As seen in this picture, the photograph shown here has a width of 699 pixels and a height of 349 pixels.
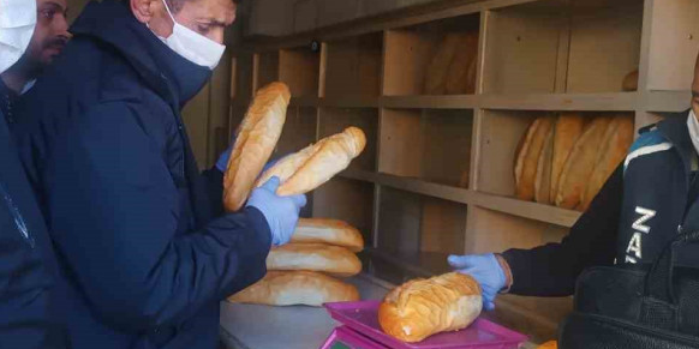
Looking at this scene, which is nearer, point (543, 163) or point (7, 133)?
point (7, 133)

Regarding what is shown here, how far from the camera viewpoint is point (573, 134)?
2332 millimetres

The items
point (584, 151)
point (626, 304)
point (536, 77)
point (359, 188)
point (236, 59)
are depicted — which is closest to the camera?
point (626, 304)

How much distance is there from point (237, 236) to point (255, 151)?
462 mm

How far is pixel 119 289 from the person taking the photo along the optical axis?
4.17ft

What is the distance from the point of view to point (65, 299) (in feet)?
4.61

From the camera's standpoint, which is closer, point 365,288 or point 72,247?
point 72,247

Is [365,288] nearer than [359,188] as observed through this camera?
Yes

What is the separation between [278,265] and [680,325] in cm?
138

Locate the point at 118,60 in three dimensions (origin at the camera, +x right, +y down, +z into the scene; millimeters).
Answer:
(-465, -230, 1398)

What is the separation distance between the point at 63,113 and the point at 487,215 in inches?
59.8

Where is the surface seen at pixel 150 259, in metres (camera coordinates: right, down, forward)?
(-0.36, 0.16, 1.27)

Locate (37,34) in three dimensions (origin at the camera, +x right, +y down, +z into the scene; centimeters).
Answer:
(-98, -44, 217)

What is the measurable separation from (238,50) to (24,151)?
316 centimetres

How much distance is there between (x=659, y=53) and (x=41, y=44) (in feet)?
5.97

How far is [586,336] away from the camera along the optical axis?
1077mm

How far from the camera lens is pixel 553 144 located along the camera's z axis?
233 cm

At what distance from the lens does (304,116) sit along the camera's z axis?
12.4ft

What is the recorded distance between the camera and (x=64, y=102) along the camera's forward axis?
1.32m

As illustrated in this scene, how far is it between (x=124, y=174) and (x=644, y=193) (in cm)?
116

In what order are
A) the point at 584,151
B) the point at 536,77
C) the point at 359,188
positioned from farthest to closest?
the point at 359,188 > the point at 536,77 > the point at 584,151

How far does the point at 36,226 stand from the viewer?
3.65ft

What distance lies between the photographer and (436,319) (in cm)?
142
